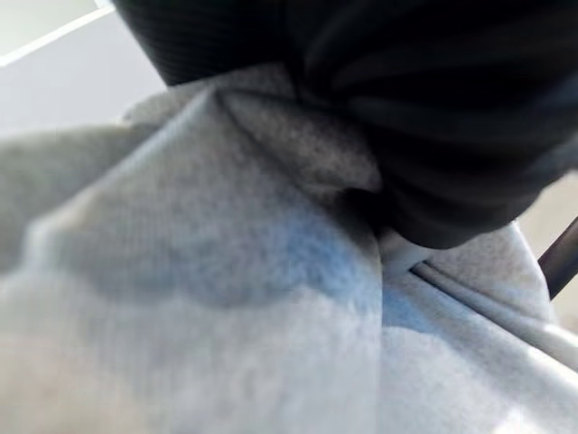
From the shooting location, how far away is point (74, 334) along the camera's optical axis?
6.2 centimetres

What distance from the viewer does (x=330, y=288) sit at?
76 mm

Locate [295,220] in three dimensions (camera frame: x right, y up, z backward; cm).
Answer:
(0.0, 0.3, -7.2)

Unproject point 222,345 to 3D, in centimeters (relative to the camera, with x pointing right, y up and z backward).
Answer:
(-1.7, -2.7, -6.8)

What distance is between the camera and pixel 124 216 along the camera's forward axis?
6.8cm

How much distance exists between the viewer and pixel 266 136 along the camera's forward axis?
0.224ft

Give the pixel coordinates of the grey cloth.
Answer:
[227, 272]

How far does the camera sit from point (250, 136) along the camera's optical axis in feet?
0.230

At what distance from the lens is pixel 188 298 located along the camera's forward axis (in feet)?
0.223

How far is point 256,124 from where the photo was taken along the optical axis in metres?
0.068

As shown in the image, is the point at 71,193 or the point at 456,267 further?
the point at 456,267

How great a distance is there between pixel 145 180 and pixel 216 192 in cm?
1.7

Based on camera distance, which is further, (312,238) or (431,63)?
(312,238)

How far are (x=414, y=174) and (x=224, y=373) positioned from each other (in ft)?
0.209

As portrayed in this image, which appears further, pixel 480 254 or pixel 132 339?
pixel 480 254

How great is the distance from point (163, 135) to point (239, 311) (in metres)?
0.047

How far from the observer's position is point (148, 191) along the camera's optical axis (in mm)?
69

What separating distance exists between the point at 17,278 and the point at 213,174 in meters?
0.049
